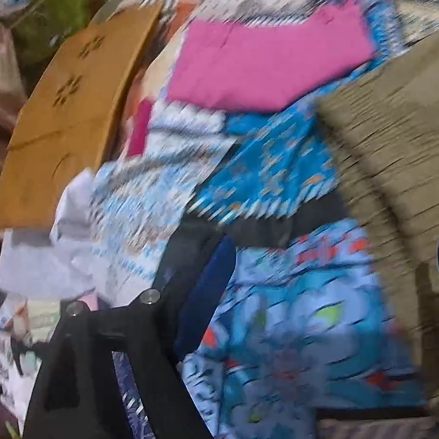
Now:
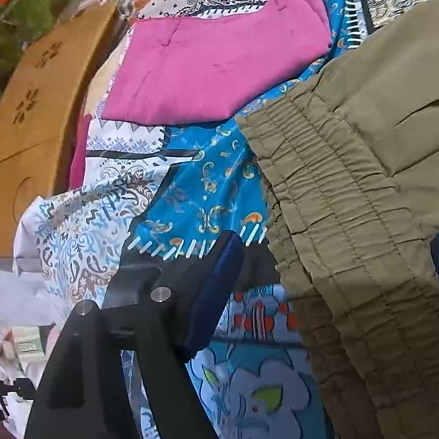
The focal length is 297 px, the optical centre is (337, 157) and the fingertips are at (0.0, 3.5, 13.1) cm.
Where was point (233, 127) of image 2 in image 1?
[292, 113]
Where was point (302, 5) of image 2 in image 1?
[346, 20]
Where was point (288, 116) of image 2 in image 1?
[358, 97]
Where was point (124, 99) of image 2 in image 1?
[186, 86]
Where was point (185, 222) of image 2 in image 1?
[244, 189]
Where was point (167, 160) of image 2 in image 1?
[228, 139]
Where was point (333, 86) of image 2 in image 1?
[390, 79]
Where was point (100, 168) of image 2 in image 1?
[162, 142]
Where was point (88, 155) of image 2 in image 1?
[151, 131]
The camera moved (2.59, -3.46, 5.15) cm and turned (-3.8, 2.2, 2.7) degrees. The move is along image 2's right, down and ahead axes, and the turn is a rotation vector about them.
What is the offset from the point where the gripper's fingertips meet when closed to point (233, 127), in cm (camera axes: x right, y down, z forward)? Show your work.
In image 1: (292, 113)
Lens distortion: too large to triangulate
Depth by eye ≈ 22.4 cm
Right of the camera ≈ -8.2 cm
Down from the camera ≈ -2.3 cm
Offset = (right, down, depth) - fingertips = (-8.2, -2.3, 22.4) - (0.0, 3.5, 13.1) = (-8.2, -5.8, 9.3) cm
If I closed now, would that point be between the fingertips? no
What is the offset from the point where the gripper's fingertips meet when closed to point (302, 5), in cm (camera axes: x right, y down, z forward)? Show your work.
In image 1: (346, 20)
Lens distortion: too large to triangulate
Depth by eye ≈ 28.0 cm
Right of the camera ≈ -3.7 cm
Down from the camera ≈ -15.9 cm
Offset = (right, down, depth) - fingertips = (-3.7, -15.9, 28.0) - (0.0, 3.5, 13.1) = (-3.7, -19.4, 14.9) cm
If I closed now, would that point be between the fingertips? no
